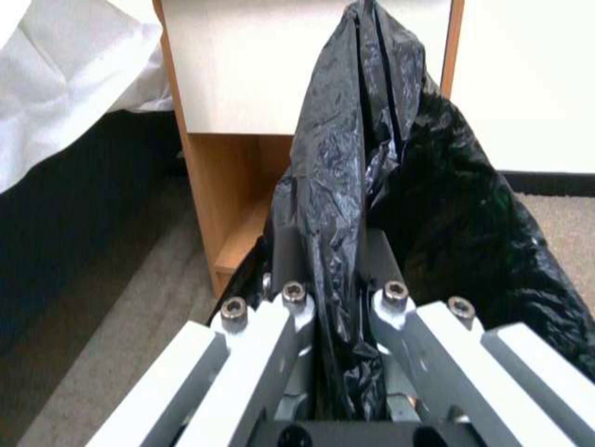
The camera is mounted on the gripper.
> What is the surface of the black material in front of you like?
Shiny and wrinkled
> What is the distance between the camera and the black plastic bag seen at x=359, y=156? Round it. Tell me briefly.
4 inches, roughly.
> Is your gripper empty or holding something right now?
Holding something
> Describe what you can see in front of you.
Your gripper is pinching a black plastic bag in front of a white-and-wood cabinet on a carpeted floor, with white fabric hanging at the upper left.
